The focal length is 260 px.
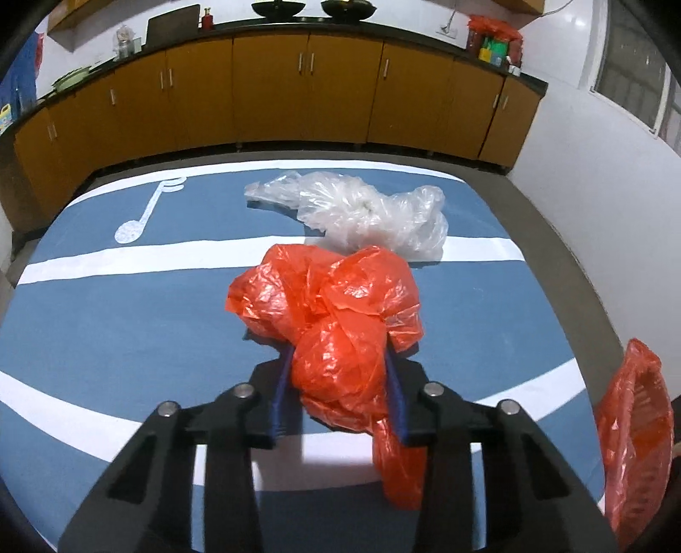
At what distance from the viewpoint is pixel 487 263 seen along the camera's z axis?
0.609 ft

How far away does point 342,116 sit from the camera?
4.056ft

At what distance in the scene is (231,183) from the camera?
0.217m

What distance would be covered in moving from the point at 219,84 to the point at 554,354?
1.557m

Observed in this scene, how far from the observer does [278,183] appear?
0.655 ft

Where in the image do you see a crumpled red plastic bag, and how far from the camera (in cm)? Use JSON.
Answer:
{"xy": [336, 323], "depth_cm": 10.4}

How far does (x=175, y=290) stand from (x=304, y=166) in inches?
6.82

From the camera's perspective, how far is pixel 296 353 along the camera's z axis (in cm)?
10.1

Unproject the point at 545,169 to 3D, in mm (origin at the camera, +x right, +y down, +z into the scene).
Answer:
(1372, -724, 1223)

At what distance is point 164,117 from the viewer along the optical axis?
101.3 centimetres

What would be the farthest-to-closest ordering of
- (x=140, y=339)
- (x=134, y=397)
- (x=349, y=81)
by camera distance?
(x=349, y=81) > (x=140, y=339) > (x=134, y=397)

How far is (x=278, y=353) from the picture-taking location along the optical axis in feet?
0.407

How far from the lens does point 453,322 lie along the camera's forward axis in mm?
147

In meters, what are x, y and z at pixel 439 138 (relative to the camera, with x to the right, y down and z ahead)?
(0.615, -0.870, 1.373)

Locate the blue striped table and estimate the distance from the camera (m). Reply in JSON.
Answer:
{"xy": [128, 323], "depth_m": 0.119}

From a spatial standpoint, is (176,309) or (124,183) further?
(124,183)

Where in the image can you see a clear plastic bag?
(366, 213)

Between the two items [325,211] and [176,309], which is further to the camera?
[325,211]

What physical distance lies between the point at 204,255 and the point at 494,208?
4.895ft

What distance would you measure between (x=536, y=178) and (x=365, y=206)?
188.8cm
